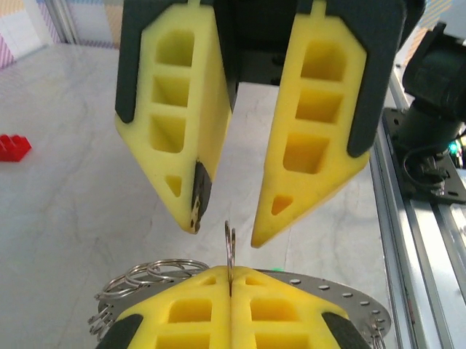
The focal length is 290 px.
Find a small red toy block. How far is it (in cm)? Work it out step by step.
Position in the image: (15, 147)
Endpoints: (15, 135), (15, 161)
Span in the image = 161 - 135 = 26 px
Physical span ≈ 3.6 cm
Distance = focal length × physical span / span in the image = 290 × 3.6 / 26 = 40.2 cm
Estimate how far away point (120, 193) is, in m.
0.34
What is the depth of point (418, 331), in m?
0.23
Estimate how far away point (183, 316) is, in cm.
7.2
